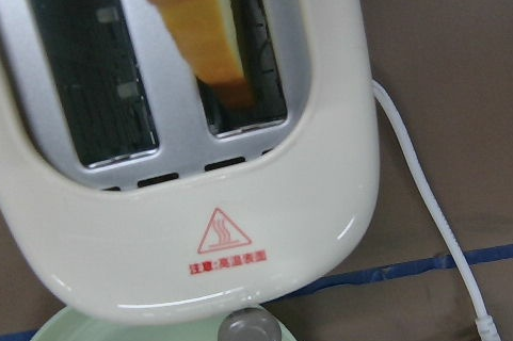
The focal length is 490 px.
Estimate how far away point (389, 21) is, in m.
0.31
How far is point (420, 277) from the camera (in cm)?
33.5
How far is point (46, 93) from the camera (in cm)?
15.3
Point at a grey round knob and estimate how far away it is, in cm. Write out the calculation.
Position in the image: (249, 337)
Edge pixels: (218, 337), (281, 337)
Apparent span = 281 - 218 = 63 px
True span ≈ 2.4 cm
Distance = focal length × true span / apparent span = 490 × 2.4 / 63 = 18.7 cm
